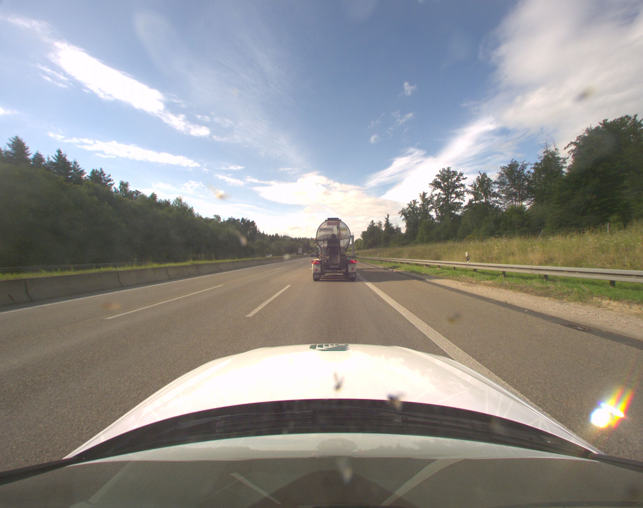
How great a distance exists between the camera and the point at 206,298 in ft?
28.5

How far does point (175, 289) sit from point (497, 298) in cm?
1262

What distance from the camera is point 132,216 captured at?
38165 mm

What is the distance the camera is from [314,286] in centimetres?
1146

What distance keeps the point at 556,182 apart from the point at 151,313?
5085cm

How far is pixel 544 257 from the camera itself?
11749 mm

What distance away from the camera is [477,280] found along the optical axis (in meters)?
11.4

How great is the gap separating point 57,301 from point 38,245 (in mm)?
28644

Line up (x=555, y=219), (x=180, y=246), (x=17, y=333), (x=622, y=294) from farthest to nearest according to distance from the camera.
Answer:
(x=180, y=246) → (x=555, y=219) → (x=622, y=294) → (x=17, y=333)

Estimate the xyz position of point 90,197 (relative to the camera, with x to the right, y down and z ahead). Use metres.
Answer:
(-35.98, -8.35, 36.76)

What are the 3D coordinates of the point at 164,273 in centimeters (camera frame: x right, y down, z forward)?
(-1017, 132, 1517)

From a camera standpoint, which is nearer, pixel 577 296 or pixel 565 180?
pixel 577 296

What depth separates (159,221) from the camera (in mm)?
46161

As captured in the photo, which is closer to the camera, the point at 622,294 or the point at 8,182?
the point at 622,294

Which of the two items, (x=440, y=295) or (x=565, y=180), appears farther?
(x=565, y=180)

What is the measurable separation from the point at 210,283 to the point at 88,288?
15.7 feet

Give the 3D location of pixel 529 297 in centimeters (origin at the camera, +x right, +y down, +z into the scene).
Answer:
(656, 142, 775)

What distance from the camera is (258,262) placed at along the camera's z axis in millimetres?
34530

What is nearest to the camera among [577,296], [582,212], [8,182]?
[577,296]

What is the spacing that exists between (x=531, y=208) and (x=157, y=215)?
70.5 metres

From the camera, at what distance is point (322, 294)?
893 cm

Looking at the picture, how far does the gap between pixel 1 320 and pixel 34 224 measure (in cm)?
3065

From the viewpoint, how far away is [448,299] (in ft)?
25.5
